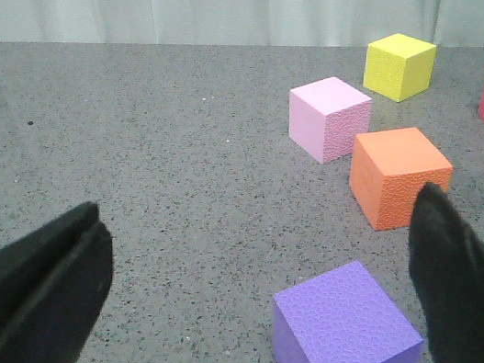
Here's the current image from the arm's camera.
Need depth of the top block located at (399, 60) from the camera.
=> 54.3 centimetres
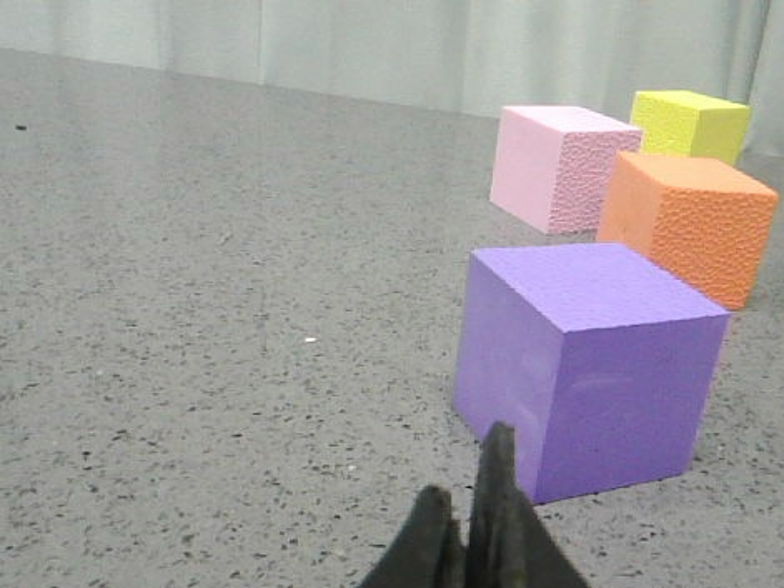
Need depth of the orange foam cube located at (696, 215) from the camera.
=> 37.6 centimetres
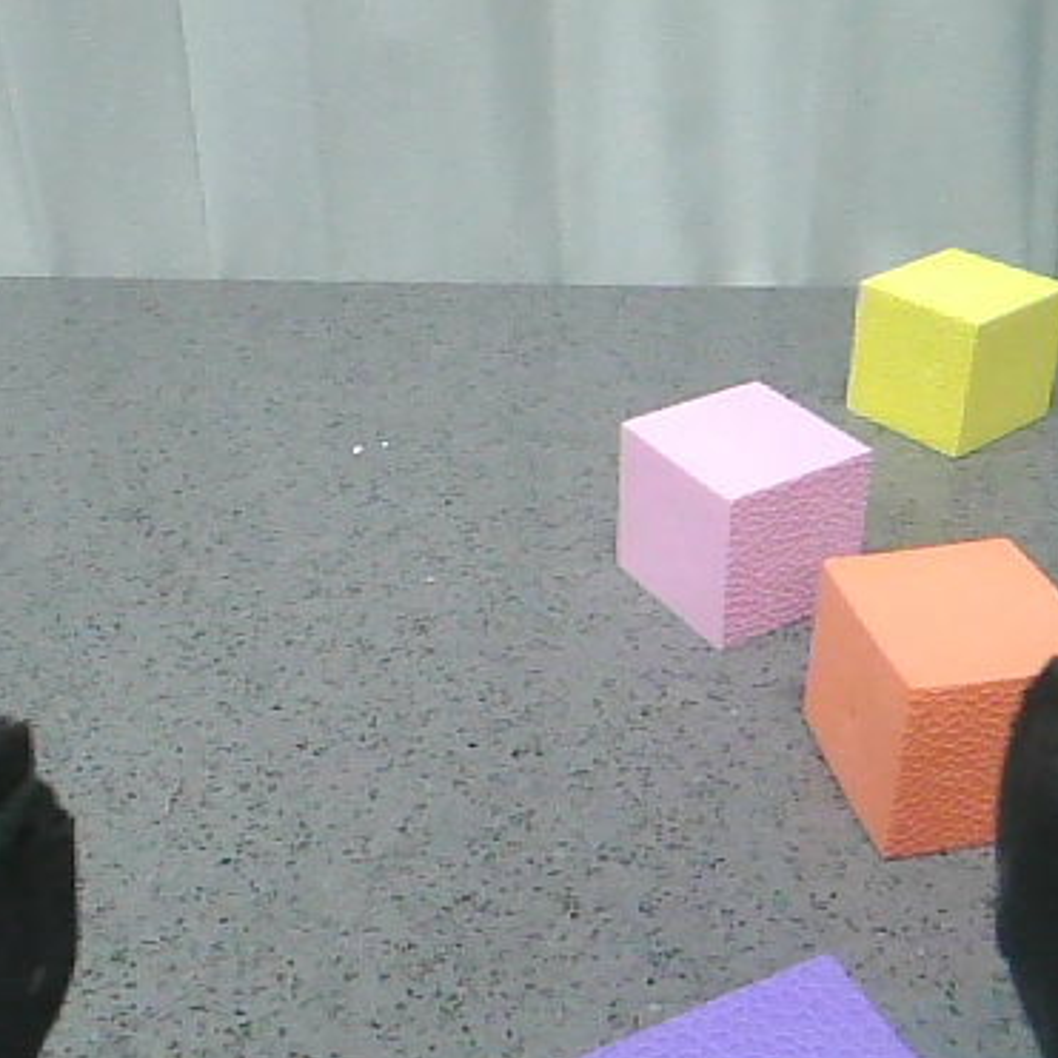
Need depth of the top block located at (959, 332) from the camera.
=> 54.9 centimetres
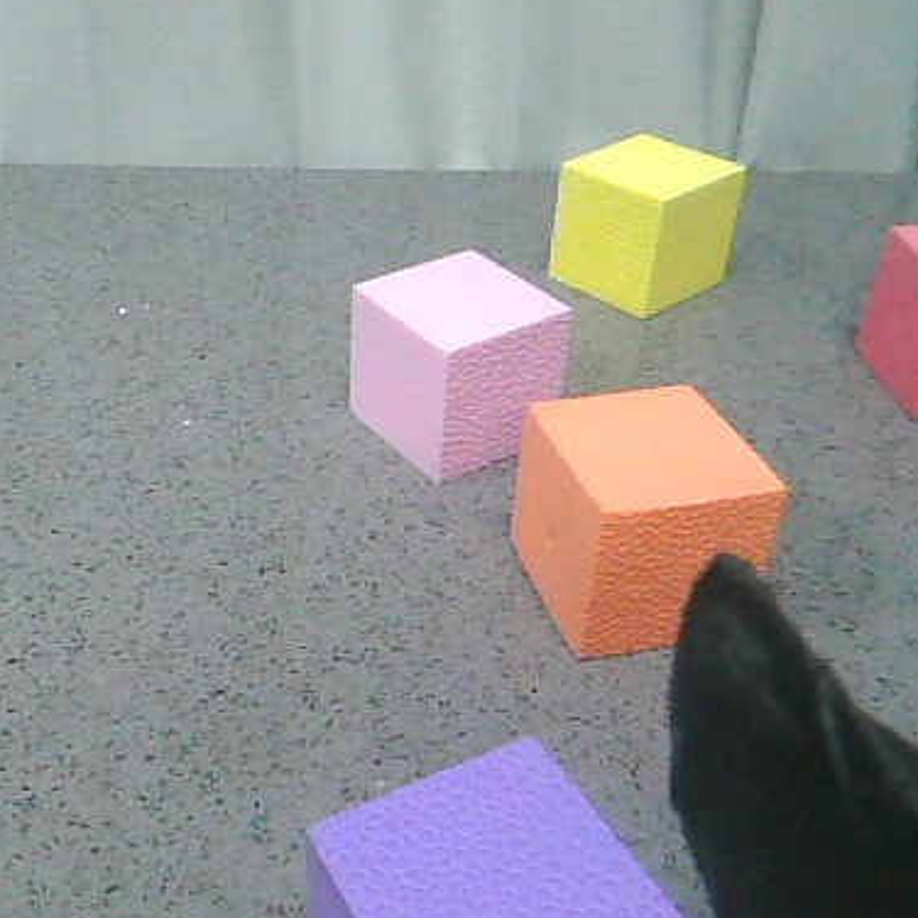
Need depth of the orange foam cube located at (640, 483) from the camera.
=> 36.1 centimetres
